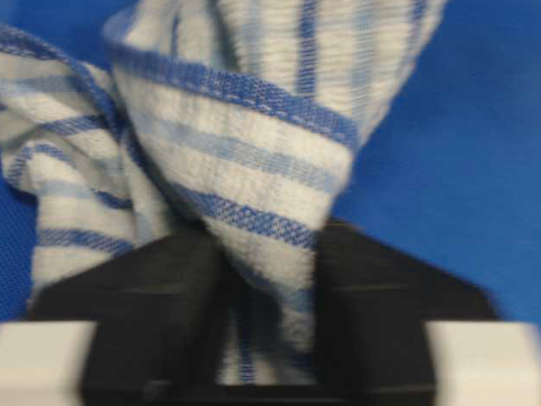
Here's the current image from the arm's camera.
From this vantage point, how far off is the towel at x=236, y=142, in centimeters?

11.3

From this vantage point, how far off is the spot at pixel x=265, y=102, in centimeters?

11.3

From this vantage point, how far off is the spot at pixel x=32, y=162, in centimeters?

13.3

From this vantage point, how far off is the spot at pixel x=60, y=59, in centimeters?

13.8

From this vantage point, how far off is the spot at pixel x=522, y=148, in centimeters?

16.0

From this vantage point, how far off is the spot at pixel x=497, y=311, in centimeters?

9.4

